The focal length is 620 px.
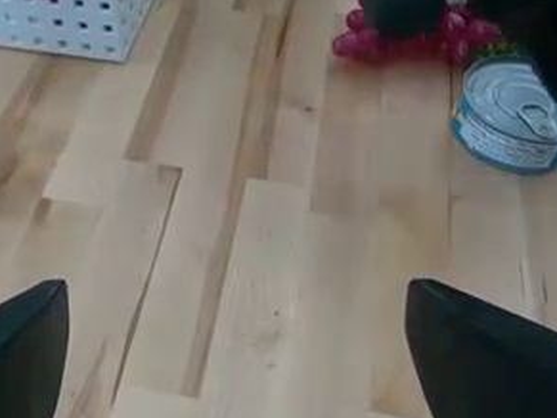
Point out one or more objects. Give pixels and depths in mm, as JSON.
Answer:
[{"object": "round metal can", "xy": [523, 116], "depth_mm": 436}]

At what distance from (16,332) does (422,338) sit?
6.4 cm

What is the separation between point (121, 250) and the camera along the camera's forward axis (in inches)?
14.78

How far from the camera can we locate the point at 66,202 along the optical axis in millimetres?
394

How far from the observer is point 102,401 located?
1.043 feet

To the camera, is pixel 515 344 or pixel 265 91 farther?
pixel 265 91

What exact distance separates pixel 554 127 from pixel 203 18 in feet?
0.920

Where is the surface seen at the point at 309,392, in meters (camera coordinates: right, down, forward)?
(0.014, 0.096, 0.334)

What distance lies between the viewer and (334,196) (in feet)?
1.368

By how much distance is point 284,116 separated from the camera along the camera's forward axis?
45.9 centimetres

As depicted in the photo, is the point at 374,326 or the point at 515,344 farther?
the point at 374,326

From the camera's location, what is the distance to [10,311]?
8.5 centimetres

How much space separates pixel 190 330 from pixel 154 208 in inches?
3.56

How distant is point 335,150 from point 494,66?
130 millimetres

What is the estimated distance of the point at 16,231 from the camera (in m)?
0.376

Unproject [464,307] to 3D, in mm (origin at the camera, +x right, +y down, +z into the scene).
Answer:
(27, 15, 97)

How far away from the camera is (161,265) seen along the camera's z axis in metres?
0.372

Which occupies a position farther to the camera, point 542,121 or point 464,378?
point 542,121
